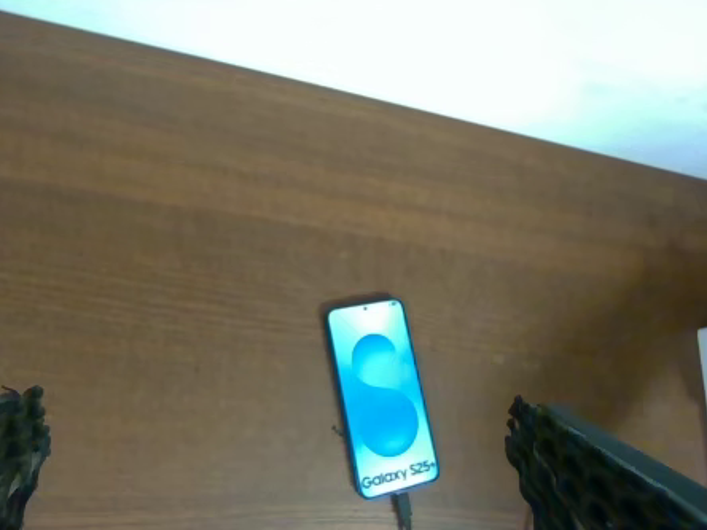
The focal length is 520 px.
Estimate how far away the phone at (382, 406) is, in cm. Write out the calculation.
Real size ≈ 15.9 cm
Endpoints: (362, 303), (400, 491)
Apparent size = √((400 − 362)² + (491 − 303)²) = 192 px
Distance from the camera = focal length × real size / apparent size = 520 × 15.9 / 192 = 43.1 cm
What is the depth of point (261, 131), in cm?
48.7
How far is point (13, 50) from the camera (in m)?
0.439
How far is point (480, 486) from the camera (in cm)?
45.8
